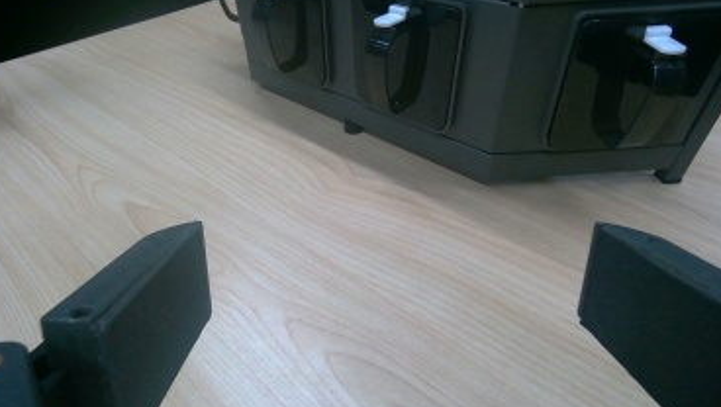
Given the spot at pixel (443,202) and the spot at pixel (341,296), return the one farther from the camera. The spot at pixel (443,202) lies farther out.
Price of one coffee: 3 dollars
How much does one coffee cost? 3 dollars
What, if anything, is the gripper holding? The gripper isn't holding anything.
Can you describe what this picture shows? A dark unit with glossy black panels, looped handles and white tabs stands on a light wood-grain surface, with two dark gripper fingers in the foreground.
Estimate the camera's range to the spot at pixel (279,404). I'd say 7.6 in.
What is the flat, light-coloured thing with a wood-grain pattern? A tabletop or similar surface
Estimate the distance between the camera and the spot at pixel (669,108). 9.2 in, roughly.
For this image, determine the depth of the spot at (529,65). It's 9.7 in away.
